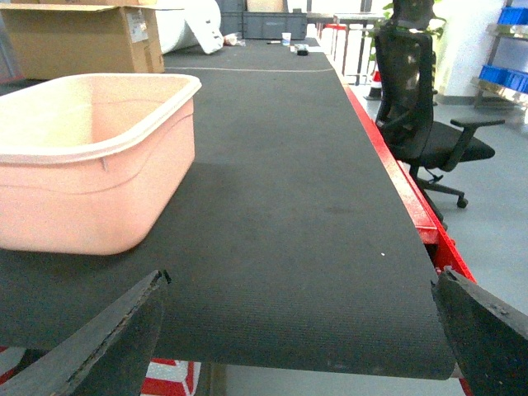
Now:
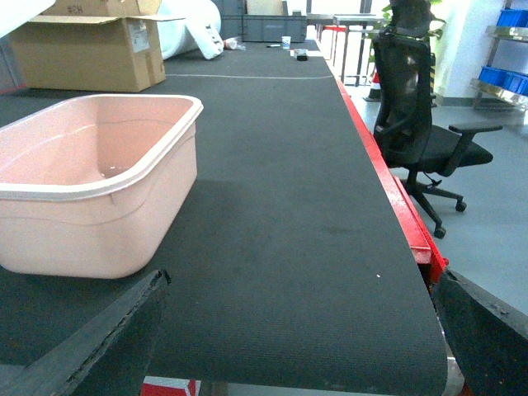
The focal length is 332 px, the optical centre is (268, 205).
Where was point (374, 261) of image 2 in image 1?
[379, 240]
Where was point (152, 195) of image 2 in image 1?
[146, 168]
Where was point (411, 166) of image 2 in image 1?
[412, 161]
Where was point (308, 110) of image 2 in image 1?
[308, 99]
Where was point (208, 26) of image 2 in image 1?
[208, 21]
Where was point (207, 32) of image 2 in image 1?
[207, 27]
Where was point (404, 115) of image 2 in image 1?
[405, 110]
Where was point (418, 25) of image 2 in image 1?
[420, 17]
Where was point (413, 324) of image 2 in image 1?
[420, 301]
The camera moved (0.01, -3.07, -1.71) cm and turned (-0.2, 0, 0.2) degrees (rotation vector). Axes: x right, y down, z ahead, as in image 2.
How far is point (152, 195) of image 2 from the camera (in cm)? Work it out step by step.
Match in image 1: (146, 168)
Lens distortion: small
With the camera's turn undone = (146, 168) rotated by (0.2, 0, -0.2) degrees = (146, 167)
Shift in y = 167 - 195 = -28 px
Pixels from centre = 167 - 205 = -38 px
Depth = (focal length * move down - pixels from centre * move ahead) / shift = (332 * (-3.07) - (-38) * (-1.71)) / (-28) = (-1019.24 - 64.98) / (-28) = -1084.22 / (-28) = 38.7 cm
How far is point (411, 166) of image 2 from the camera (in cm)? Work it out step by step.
Match in image 1: (412, 161)
Lens distortion: small
With the camera's turn undone = (412, 161) rotated by (0.2, 0, -0.2) degrees = (412, 159)
Shift in y = 159 - 166 = -7 px, too small to triangulate
Depth by eye ≈ 171.0 cm
